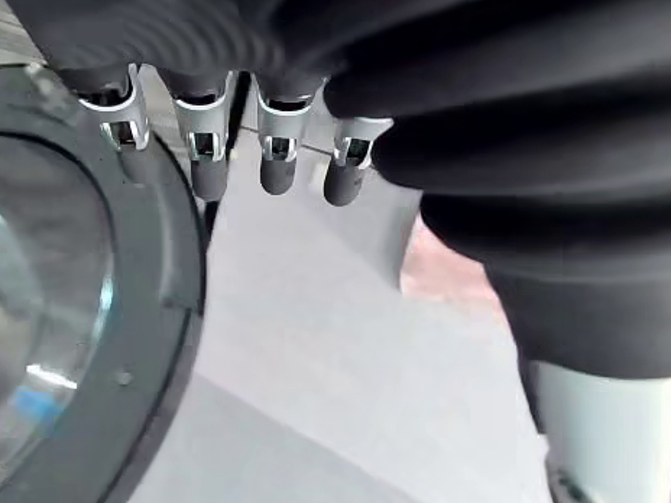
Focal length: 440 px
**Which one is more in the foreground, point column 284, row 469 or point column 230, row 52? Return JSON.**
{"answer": "point column 230, row 52"}

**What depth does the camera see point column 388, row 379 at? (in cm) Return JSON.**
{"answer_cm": 85.2}

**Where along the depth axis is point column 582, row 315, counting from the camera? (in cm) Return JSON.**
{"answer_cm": 10.5}

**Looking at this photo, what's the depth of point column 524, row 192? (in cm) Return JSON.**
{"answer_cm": 7.6}

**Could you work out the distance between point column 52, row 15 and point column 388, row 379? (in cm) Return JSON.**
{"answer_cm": 84.0}

